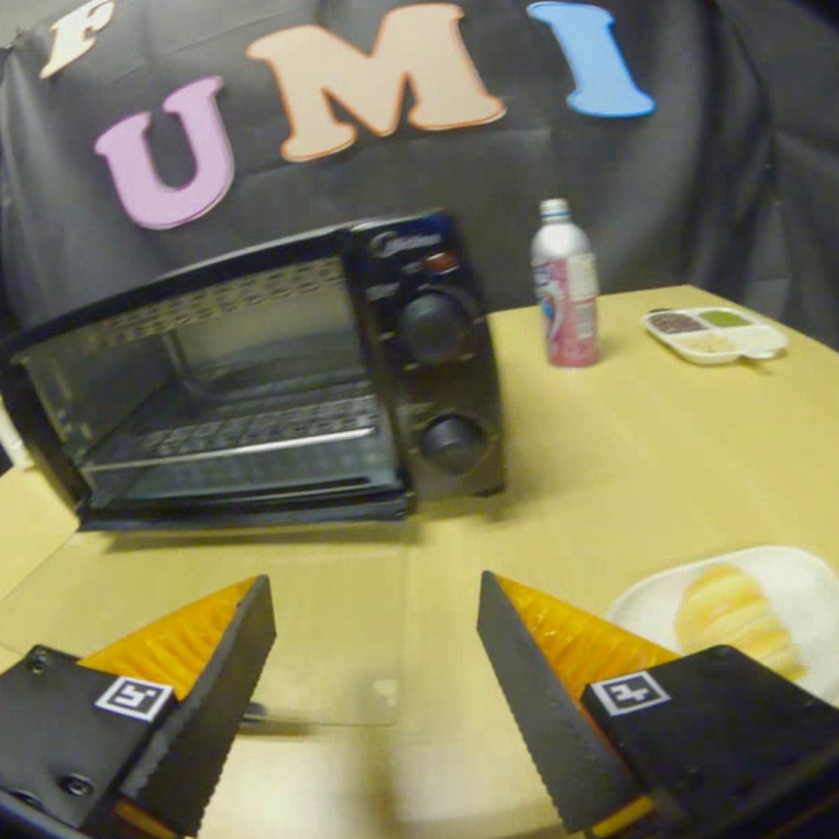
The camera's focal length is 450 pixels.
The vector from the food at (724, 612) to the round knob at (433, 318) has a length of 0.215 meters.
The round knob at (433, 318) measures 0.032 meters across.
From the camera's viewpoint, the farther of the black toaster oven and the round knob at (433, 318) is the black toaster oven.
